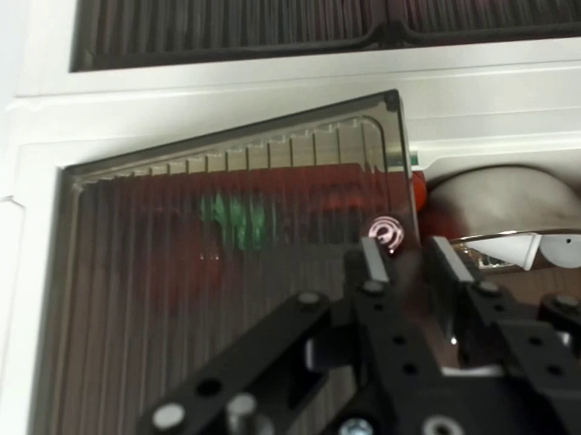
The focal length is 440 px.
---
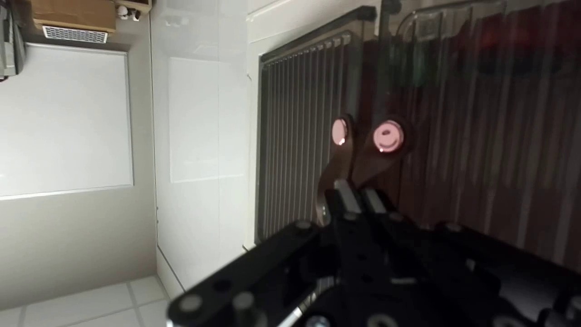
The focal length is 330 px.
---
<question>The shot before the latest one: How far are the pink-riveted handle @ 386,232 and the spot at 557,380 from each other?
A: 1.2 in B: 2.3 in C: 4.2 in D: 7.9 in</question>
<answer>C</answer>
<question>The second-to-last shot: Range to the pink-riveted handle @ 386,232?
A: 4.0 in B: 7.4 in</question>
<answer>B</answer>
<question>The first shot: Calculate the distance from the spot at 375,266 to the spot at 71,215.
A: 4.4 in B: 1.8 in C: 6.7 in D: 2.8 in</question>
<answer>C</answer>
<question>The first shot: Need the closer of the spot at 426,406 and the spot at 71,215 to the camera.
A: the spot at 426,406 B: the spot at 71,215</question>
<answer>A</answer>
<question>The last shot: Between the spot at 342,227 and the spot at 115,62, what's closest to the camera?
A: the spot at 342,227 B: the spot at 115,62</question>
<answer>A</answer>
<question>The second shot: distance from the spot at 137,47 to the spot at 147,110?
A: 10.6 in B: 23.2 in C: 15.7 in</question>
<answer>C</answer>
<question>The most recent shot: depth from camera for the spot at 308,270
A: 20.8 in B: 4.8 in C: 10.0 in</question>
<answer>B</answer>
